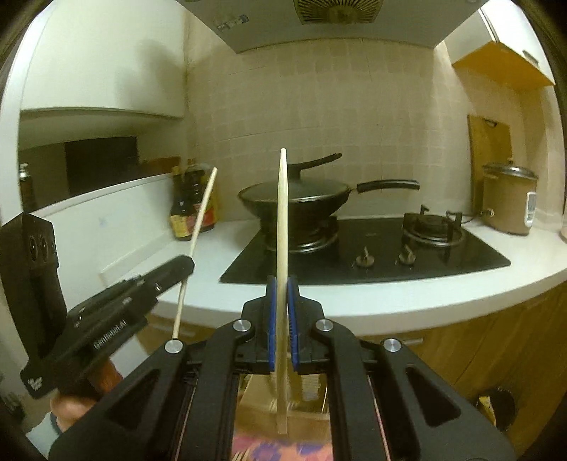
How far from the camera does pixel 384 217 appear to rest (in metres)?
0.770

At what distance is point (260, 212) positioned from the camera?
538 millimetres

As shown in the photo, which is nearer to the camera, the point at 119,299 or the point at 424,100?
the point at 119,299

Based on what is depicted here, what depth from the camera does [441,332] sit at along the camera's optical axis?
0.312m

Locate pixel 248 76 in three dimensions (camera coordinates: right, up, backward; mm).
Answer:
(-140, 642, -731)

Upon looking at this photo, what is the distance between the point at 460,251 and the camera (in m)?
0.421

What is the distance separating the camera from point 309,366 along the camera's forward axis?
0.223 ft

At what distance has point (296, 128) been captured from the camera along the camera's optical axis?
0.782 meters

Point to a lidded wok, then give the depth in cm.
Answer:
[305,199], 47.0 cm

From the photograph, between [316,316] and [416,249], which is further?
[416,249]

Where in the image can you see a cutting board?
(491, 142)

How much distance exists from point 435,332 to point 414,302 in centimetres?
10.5

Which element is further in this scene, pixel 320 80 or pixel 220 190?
pixel 220 190

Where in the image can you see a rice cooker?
(510, 202)

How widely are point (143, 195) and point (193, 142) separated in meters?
0.376

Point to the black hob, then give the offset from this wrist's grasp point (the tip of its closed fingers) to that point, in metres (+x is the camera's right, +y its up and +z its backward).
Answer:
(390,255), offset (0.252, -0.021, -0.337)

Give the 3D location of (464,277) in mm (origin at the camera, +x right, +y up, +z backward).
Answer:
(380, -96, -331)

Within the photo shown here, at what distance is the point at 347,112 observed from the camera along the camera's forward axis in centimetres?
72.4

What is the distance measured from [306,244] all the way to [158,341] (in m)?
0.502

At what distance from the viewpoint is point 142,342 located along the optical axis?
51.4 centimetres

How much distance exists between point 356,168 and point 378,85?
368 mm
